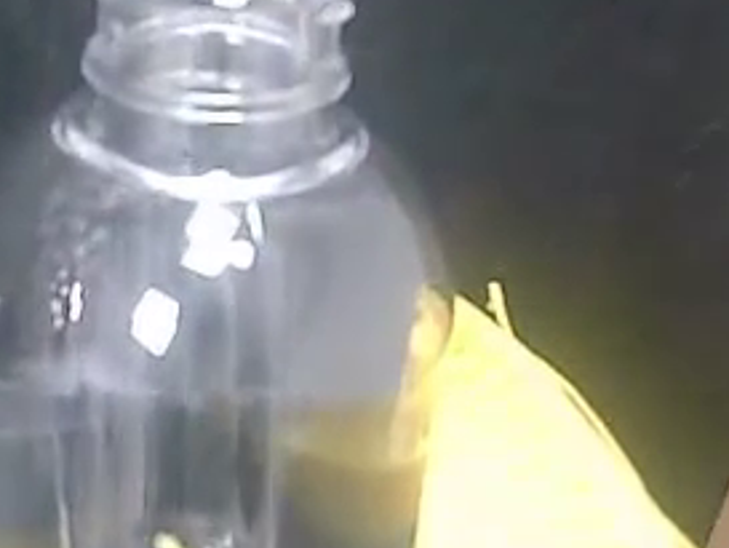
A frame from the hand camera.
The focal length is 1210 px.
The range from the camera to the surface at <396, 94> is 216 mm.
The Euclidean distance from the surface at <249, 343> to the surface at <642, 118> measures 148 mm.
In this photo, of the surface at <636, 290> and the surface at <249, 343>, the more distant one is the surface at <636, 290>.
